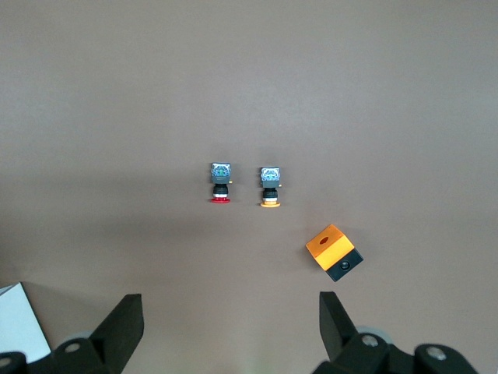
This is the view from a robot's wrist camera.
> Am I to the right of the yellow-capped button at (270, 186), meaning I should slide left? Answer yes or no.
No
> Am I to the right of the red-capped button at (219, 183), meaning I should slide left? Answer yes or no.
Yes
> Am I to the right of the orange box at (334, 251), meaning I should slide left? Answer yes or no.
No
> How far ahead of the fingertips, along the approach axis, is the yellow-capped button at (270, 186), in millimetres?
416 mm
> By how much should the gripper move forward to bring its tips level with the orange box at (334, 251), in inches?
15.0 in
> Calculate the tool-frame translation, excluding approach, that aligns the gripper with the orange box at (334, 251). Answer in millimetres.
168 mm right, then 101 mm down
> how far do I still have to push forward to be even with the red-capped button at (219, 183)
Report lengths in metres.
0.413 m
